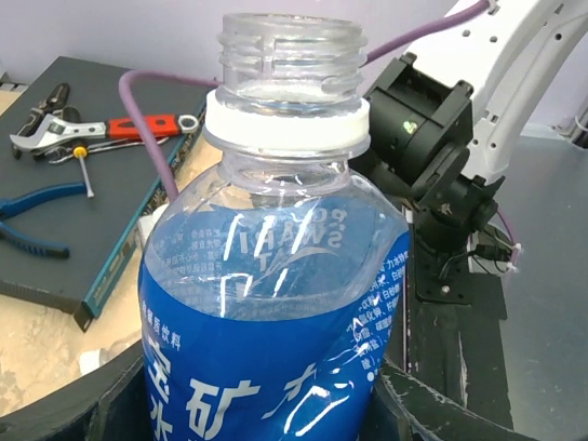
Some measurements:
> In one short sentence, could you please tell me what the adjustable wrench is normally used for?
It is used for tightening or loosening nuts and bolts.
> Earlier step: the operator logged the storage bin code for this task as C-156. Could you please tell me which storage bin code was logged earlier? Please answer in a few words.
Bin code C-156
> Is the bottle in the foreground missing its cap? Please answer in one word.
Yes
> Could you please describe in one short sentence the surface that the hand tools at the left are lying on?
They are lying on a flat, dark grey surface.
> How far are the fingers' ends from the blue-label bottle at <275, 324>, in cm? Round it.
The blue-label bottle at <275, 324> sits 7 cm from the gripper's fingertips.
